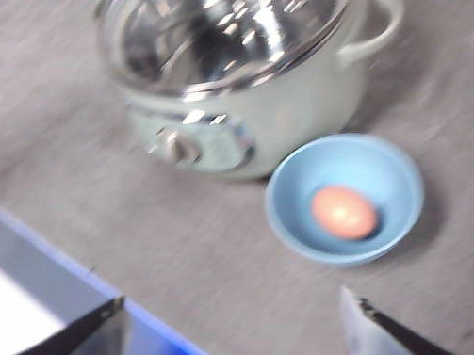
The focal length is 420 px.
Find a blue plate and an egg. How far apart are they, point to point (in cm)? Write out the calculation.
Blue plate: at (364, 164), depth ≈ 37.6 cm
Egg: at (340, 211), depth ≈ 35.9 cm
Difference in the image plane ≈ 4.9 cm
Depth difference = 37.6 - 35.9 = 1.7 cm
Straight-line distance = sqrt(difference in the image plane^2 + depth difference^2) = sqrt(4.9^2 + 1.7^2) = 5.2 cm
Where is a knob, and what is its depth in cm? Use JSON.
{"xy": [179, 148], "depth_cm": 37.1}
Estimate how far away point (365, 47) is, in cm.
32.9
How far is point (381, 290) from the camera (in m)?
0.355
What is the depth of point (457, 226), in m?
0.363
